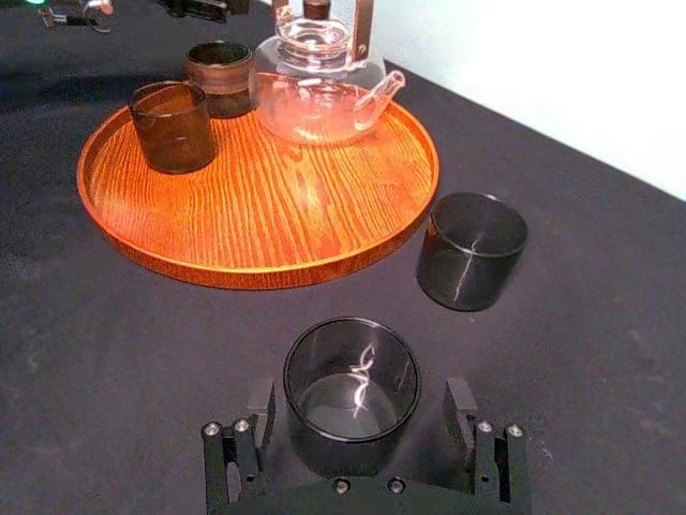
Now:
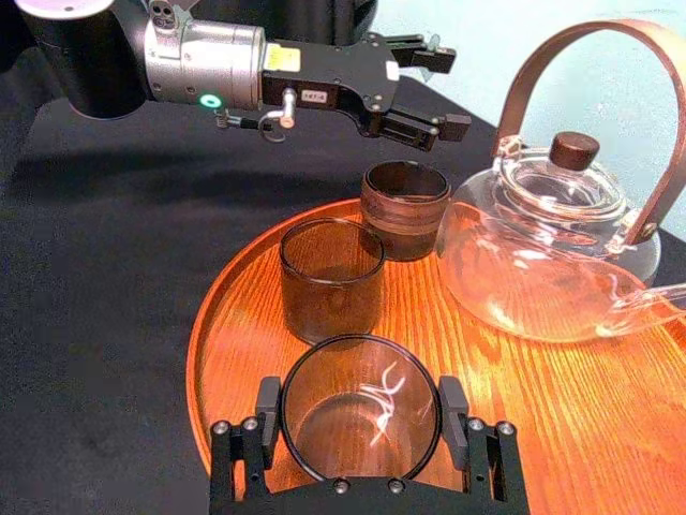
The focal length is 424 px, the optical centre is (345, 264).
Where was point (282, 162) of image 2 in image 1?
[115, 65]
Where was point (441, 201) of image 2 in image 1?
[246, 62]
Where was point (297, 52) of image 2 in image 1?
out of view
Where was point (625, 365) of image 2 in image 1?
[379, 148]
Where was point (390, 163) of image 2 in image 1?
[204, 43]
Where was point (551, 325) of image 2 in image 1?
[328, 129]
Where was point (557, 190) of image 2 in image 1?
[315, 36]
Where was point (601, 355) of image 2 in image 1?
[366, 146]
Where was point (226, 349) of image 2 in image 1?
[108, 186]
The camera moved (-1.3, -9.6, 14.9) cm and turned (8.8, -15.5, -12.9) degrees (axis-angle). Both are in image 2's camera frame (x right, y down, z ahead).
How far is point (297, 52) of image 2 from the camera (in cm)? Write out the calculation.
Match in image 1: out of view, so can't triangulate
Depth ≈ 30.7 cm
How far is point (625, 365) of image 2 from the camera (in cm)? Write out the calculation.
Match in image 1: (379, 148)
Lens distortion: small
Corrected for the turn = (379, 148) rotated by (-8.8, 15.5, 12.9) degrees = (516, 234)
Parallax in y = 234 − 365 = -131 px
Pixels from centre = 234 − 264 = -30 px
Depth = (focal length × move down − pixels from centre × move ahead) / parallax = (424 × (-9.6) − (-30) × 14.9) / (-131) = (-4070.4 − (-447)) / (-131) = -3623.4 / (-131) = 27.7 cm
